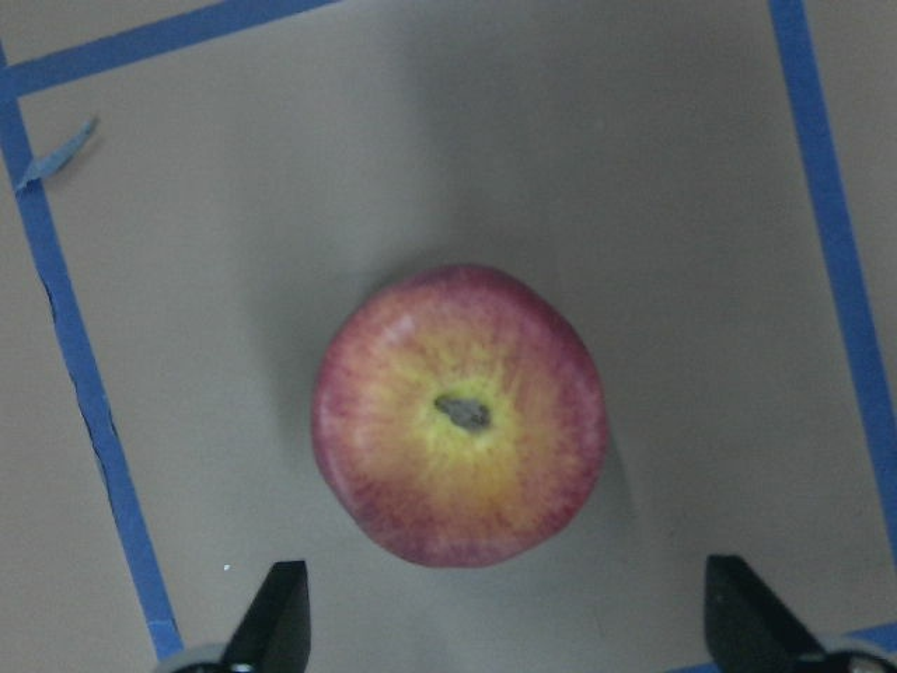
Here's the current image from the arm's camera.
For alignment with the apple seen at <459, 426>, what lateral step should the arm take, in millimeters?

11 mm to the left

